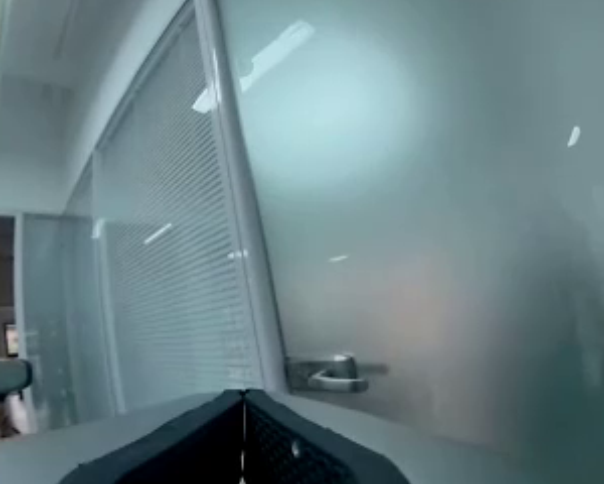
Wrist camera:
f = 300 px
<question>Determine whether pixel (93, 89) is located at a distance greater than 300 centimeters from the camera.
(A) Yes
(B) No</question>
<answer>B</answer>
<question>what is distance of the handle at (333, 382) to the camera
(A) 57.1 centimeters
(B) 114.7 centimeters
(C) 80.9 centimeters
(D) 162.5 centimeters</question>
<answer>A</answer>
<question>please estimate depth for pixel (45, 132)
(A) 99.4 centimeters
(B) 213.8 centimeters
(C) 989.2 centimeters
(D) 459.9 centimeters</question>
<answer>B</answer>
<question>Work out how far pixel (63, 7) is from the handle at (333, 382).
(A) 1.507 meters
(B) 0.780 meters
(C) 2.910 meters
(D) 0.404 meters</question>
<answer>C</answer>
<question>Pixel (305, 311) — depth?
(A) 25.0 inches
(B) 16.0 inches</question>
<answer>A</answer>
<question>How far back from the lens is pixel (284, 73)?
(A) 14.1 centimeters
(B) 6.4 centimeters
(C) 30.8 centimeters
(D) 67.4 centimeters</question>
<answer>D</answer>
